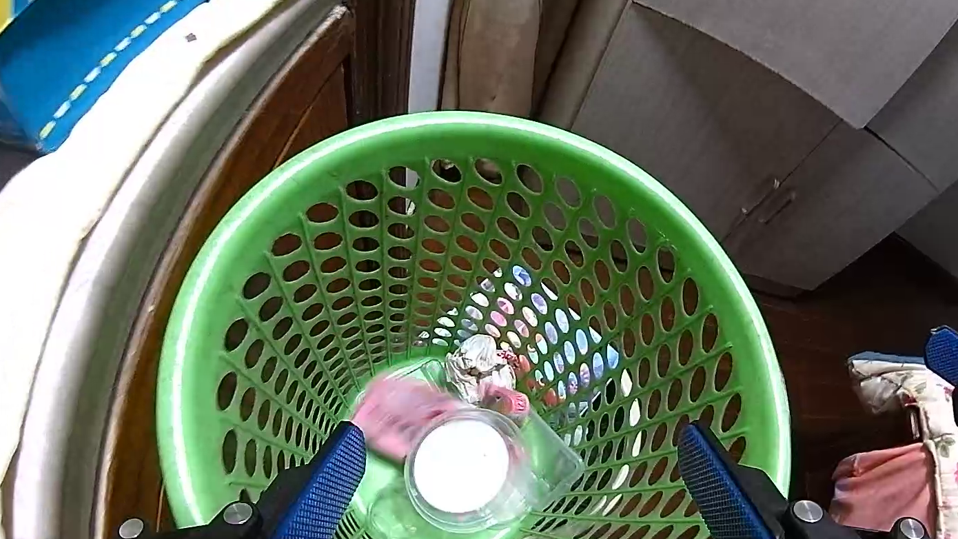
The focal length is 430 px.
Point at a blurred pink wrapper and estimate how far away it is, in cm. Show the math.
Location: (400, 411)
Edge pixels: (373, 380), (422, 431)
Size in the image = sqrt((422 - 373)^2 + (431 - 380)^2) = 71 px
Physical size: about 6.0 cm
Depth = focal length * physical size / size in the image = 430 * 6.0 / 71 = 36.3 cm
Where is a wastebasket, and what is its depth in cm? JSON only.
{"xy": [196, 338], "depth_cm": 11.4}
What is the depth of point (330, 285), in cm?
22.3
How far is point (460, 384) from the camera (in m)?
0.337
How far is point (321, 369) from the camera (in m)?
0.256
